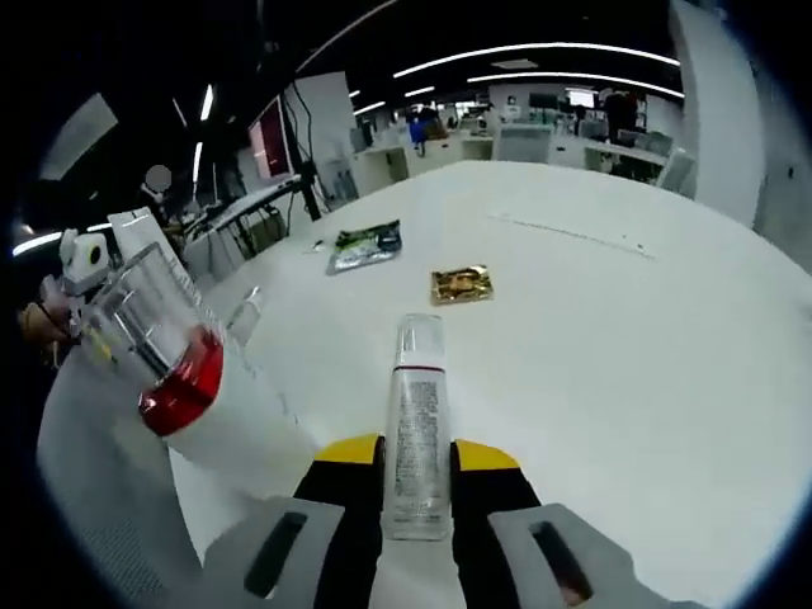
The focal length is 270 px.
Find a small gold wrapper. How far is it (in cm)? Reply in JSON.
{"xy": [466, 284], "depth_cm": 28.5}
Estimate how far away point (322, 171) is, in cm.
344.0
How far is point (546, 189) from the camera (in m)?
0.531
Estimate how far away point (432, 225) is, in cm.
44.1
